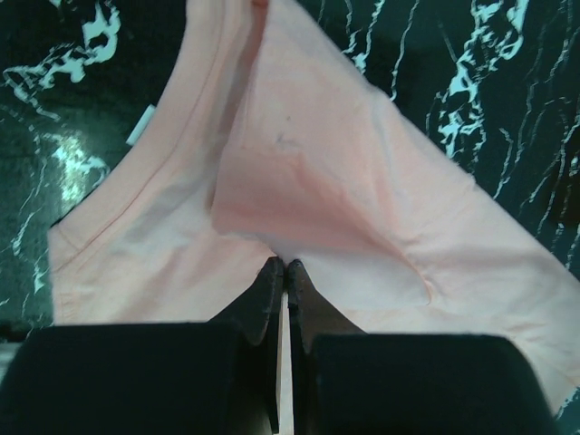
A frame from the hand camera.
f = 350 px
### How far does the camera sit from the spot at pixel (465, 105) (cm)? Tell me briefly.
Maybe 27.6cm.

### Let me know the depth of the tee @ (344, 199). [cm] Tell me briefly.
Somewhere near 25.5cm.

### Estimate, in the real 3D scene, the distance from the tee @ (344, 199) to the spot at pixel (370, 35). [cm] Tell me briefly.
Around 11.0cm, point to point.

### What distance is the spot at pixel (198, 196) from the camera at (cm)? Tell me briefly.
Looks like 22.3cm.

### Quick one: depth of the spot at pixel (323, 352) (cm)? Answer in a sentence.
I'd say 3.3cm.

